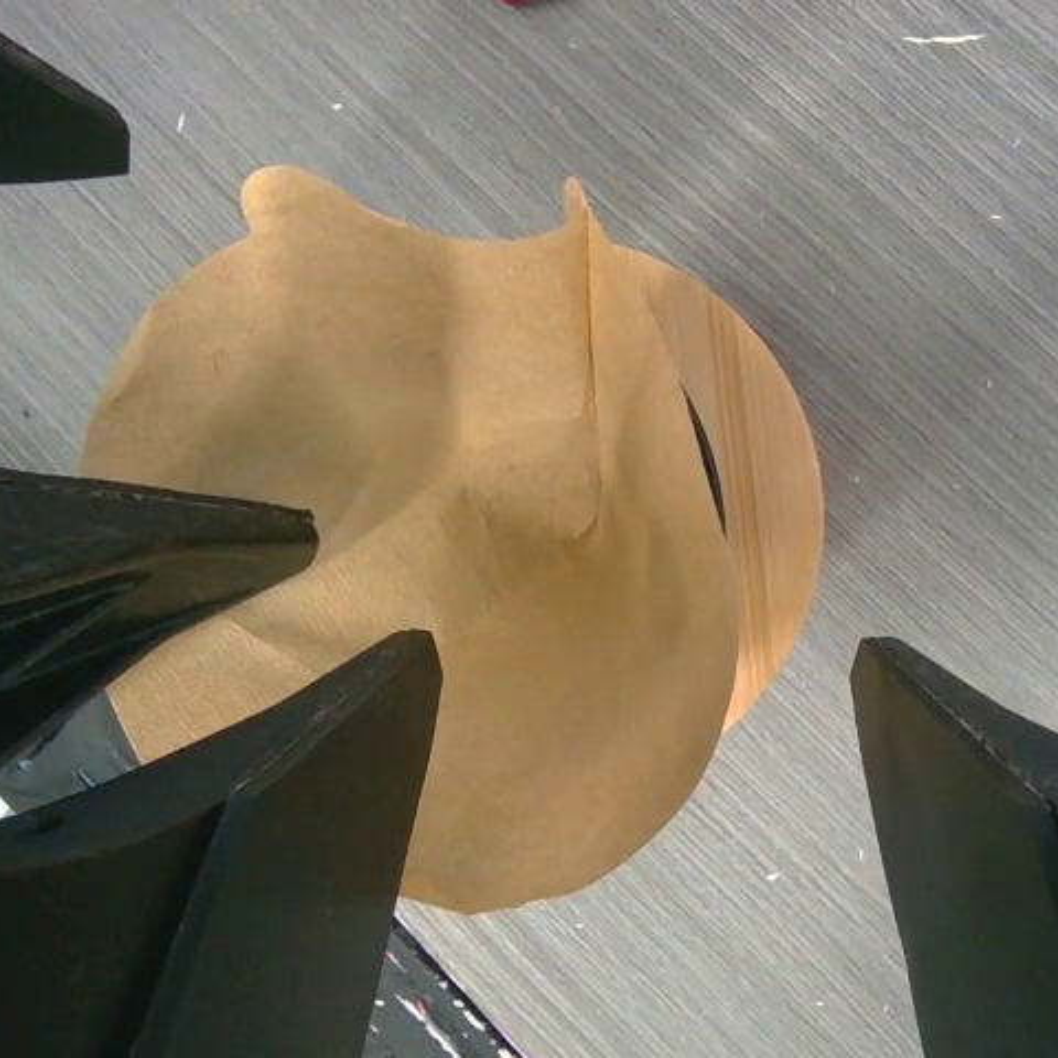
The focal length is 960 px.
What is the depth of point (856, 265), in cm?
32.2
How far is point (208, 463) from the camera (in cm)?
15.7
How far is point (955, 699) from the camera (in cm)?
11.2
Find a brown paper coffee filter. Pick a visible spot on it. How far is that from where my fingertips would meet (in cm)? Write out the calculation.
Where the fingertips would meet: at (638, 656), depth ~ 14.9 cm
Brown paper coffee filter: at (386, 375), depth ~ 15.4 cm
Forward = object depth - fingertip depth = 15.4 - 14.9 = 0.5 cm
Right of the fingertips ~ -4.1 cm
Down from the fingertips ~ -4.5 cm
Total distance = sqrt(forward**2 + right**2 + down**2) = sqrt(0.5**2 + (-4.1)**2 + (-4.5)**2) = 6.1 cm
